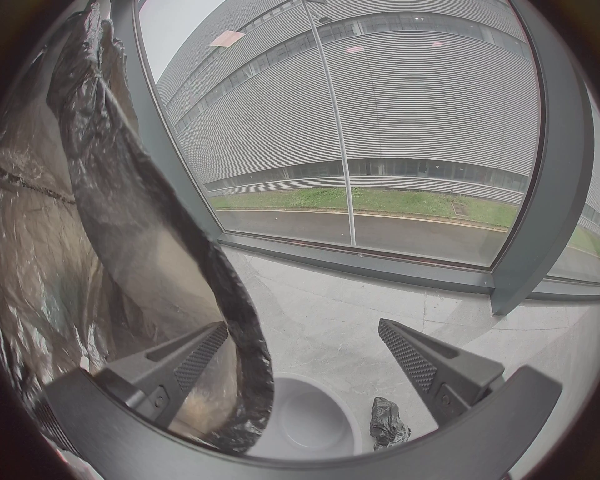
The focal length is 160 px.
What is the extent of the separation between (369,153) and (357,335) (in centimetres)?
52.2

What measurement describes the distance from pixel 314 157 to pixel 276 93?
226 mm

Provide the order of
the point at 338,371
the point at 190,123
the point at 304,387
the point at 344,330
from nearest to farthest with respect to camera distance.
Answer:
the point at 304,387 → the point at 338,371 → the point at 344,330 → the point at 190,123

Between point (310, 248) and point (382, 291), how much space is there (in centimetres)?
34.0

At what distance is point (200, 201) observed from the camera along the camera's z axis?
34.54 inches

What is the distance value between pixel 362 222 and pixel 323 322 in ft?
1.181

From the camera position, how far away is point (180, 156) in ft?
2.347

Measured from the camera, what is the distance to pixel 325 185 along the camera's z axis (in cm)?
51.7

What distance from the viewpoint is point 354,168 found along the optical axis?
0.434 meters

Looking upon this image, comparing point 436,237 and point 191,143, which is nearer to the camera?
point 436,237

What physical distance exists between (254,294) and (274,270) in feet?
0.468

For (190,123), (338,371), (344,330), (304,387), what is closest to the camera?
(304,387)

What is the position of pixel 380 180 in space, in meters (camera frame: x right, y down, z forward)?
(0.233, -0.173, 0.420)

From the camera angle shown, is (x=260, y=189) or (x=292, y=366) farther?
(x=260, y=189)

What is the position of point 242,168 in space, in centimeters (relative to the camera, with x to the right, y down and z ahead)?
(-23.7, -30.1, 62.3)

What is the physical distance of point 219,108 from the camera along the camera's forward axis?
465 millimetres

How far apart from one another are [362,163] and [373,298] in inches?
16.94

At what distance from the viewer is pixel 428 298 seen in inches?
17.20

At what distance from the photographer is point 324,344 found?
1.444 feet

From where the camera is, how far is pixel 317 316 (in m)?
0.519

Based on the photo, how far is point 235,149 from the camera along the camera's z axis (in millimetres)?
570

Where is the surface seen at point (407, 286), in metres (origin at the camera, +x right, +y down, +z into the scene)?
(0.380, 0.159, 0.495)

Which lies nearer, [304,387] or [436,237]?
[304,387]
